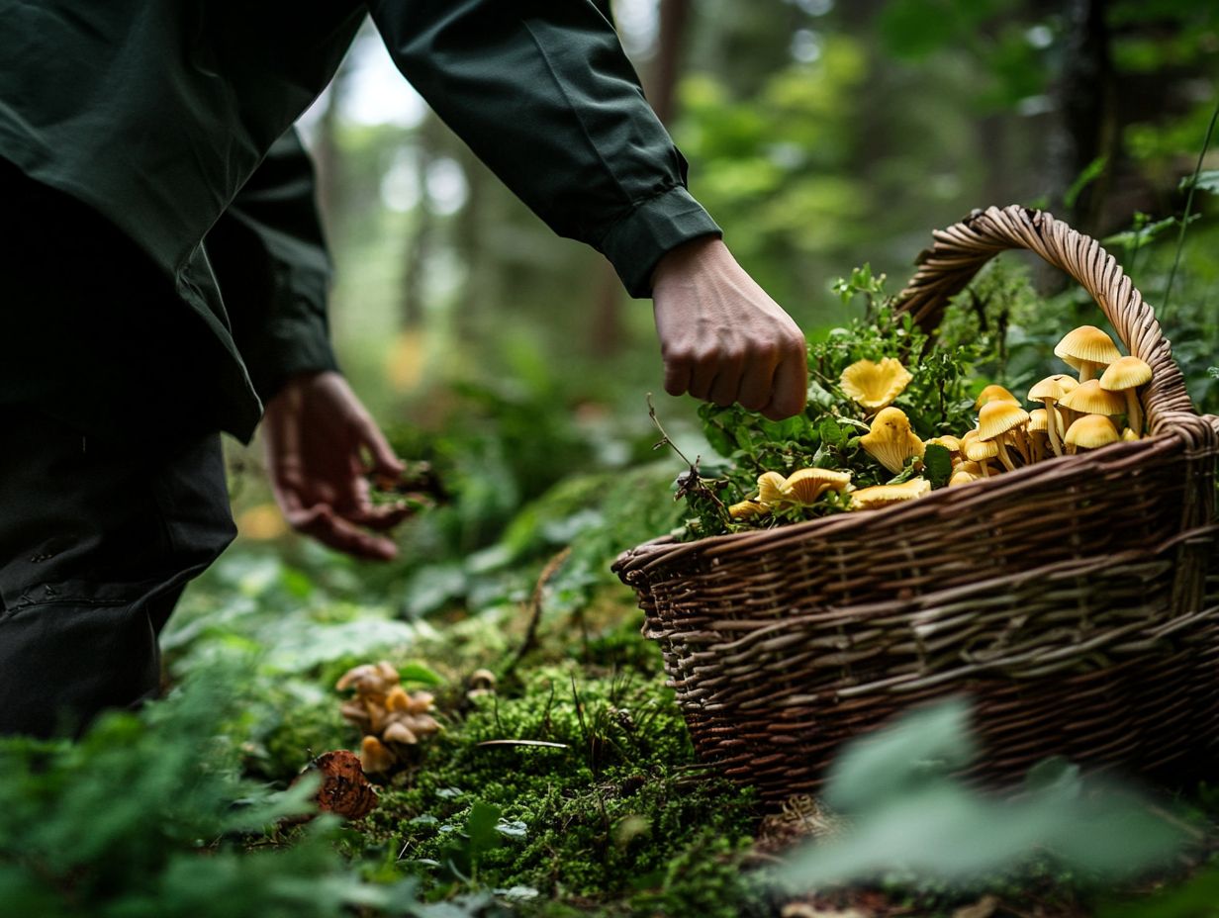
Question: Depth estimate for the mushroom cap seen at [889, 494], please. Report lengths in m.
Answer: 0.946 m from the camera.

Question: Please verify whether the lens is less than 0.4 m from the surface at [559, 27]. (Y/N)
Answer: N

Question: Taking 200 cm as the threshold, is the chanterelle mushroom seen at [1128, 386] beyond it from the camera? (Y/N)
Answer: N

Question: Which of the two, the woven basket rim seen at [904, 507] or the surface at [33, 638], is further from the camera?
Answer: Looks like the surface at [33, 638].

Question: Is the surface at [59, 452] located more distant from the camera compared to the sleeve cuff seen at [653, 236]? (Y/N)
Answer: Y

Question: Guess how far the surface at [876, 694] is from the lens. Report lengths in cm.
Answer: It's about 87.5 cm away.

